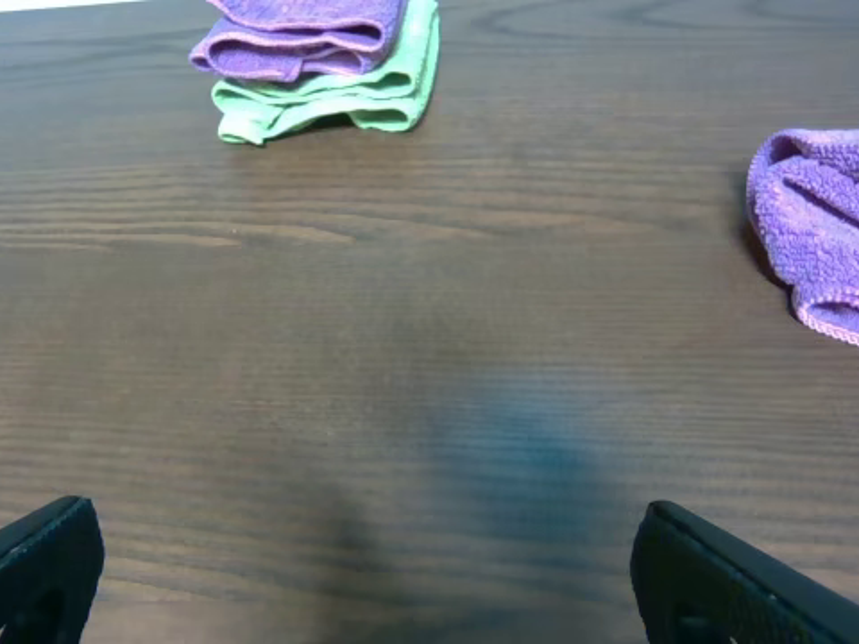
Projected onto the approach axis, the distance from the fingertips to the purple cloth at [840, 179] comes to 18.1 centimetres.
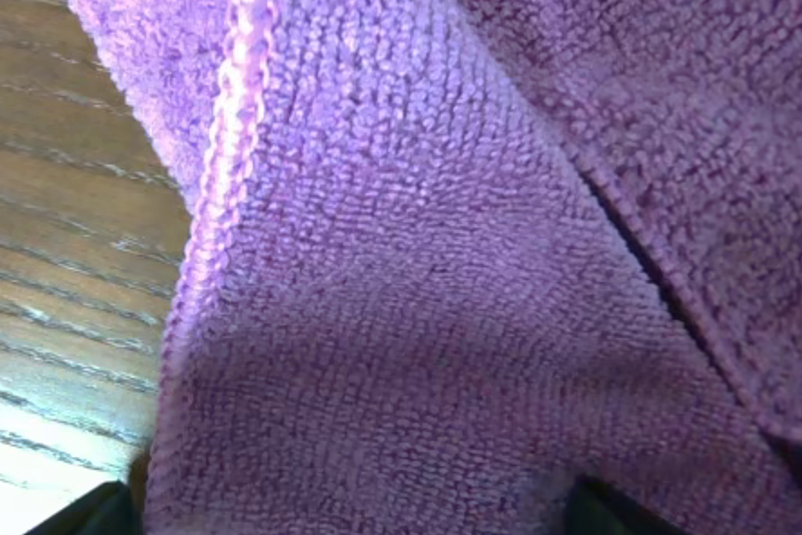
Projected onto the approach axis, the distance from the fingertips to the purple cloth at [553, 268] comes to 1.2 centimetres.
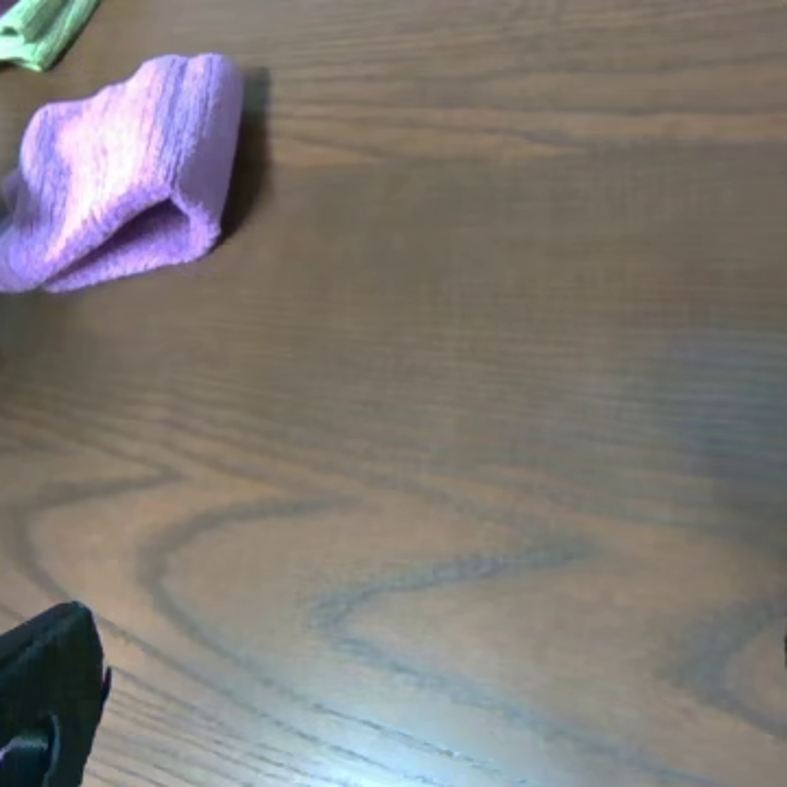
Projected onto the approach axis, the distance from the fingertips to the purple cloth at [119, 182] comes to 30.0 centimetres.
